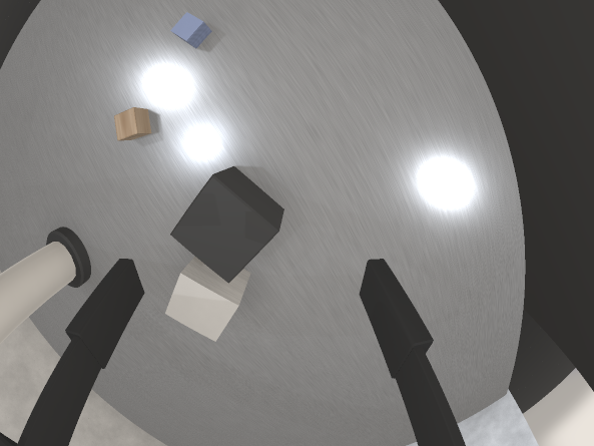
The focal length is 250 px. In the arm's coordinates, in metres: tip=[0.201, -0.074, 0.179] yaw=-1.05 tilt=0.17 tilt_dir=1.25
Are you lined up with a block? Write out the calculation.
Block: at (228, 223)
Going straight down, the gripper lands at: (277, 200)
Gap right in the image ≈ -0.028 m
Gap up in the image ≈ -0.002 m
Image right, in the arm's axes = (cos(yaw), sin(yaw)) = (cos(-1.05), sin(-1.05)) = (0.498, -0.867)
Image up, in the arm's axes = (-sin(yaw), cos(yaw)) = (0.867, 0.498)
Move = gap right × image right + gap up × image up = -0.028 × (0.498, -0.867) + (-0.002) × (0.867, 0.498) = (-0.016, 0.023) m
Target = tip + move = (0.201, -0.074) + (-0.016, 0.023) = (0.185, -0.051) m
Distance to move = √((-0.016)² + 0.023²) = 0.028 m
Lined up (within 0.02 m)? 0.028 ≥ 0.02, so no
